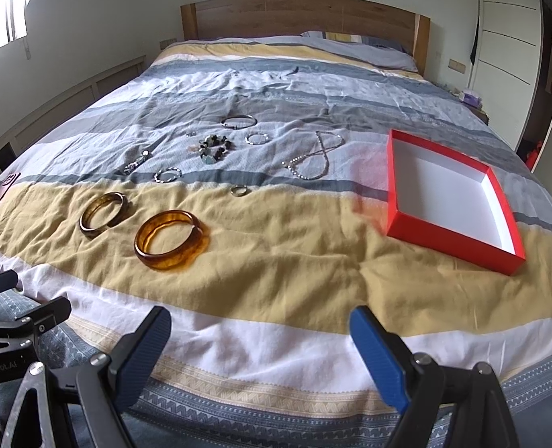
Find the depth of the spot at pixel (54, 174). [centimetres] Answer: about 35.4 centimeters
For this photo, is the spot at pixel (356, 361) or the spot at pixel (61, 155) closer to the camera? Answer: the spot at pixel (356, 361)
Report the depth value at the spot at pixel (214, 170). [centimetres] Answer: about 32.3 centimeters
